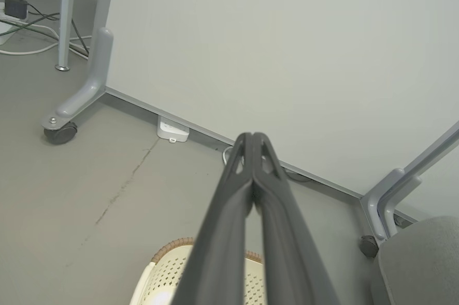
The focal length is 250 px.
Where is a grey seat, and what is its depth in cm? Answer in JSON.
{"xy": [456, 269], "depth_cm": 47.4}
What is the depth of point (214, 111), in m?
0.745
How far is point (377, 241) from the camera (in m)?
0.802
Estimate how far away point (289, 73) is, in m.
0.670
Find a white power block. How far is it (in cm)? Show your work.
Position in the image: (173, 132)
Endpoints: (158, 126), (187, 138)
Size in pixels = √((187 - 158)² + (138 - 126)²) = 31 px
True size ≈ 9.3 cm
Depth = focal length · true size / size in pixels = 250 · 9.3 / 31 = 75.0 cm
